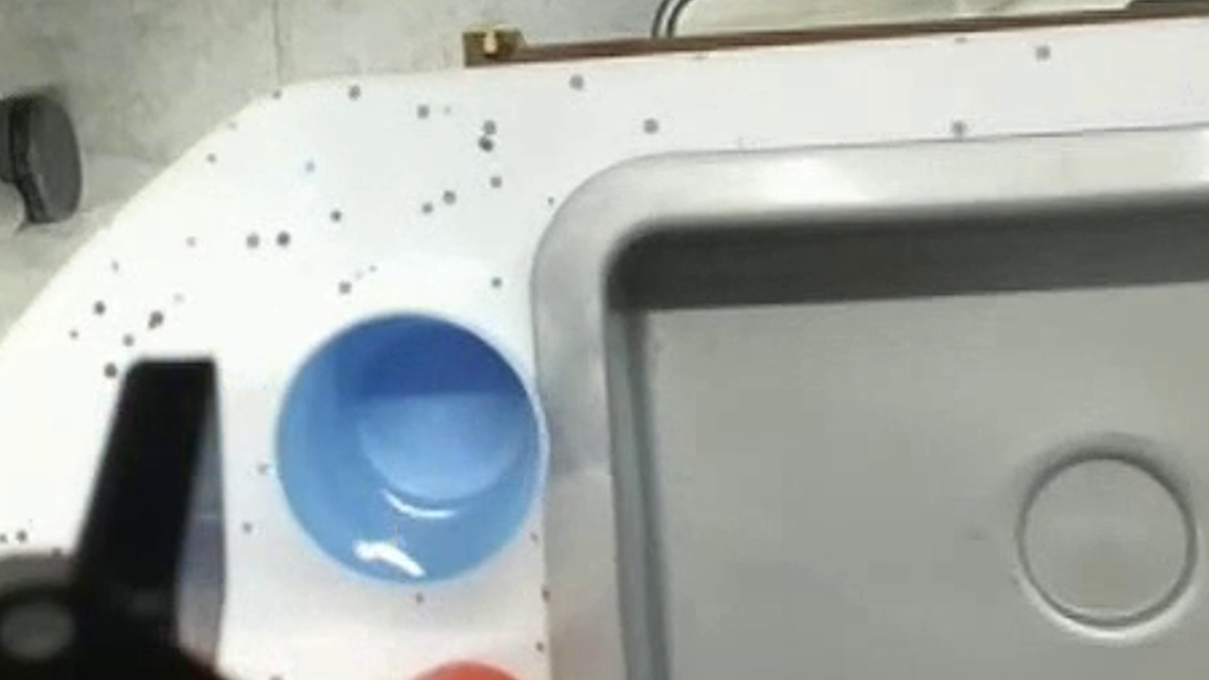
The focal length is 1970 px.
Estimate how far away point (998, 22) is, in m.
0.407
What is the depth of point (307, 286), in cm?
41.8
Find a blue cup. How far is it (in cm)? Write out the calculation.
Position in the image: (407, 442)
Edge pixels: (411, 315), (411, 584)
Apparent size = 584 - 315 = 269 px
True size ~ 5.2 cm
Distance from the camera = focal length * true size / apparent size = 1970 * 5.2 / 269 = 38.1 cm
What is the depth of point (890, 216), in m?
0.402
